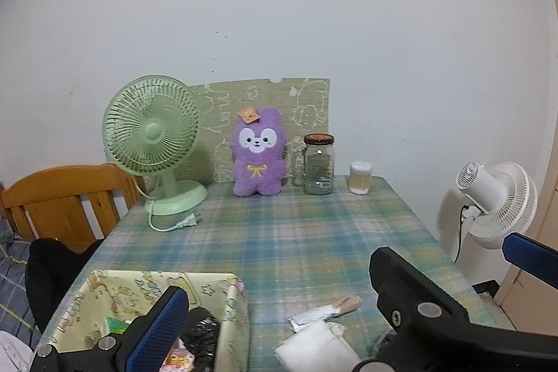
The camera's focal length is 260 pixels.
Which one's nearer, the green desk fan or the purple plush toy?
The green desk fan
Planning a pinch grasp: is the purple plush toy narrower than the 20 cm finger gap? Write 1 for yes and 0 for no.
1
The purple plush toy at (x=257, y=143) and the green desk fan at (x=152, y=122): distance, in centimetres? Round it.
About 26 cm
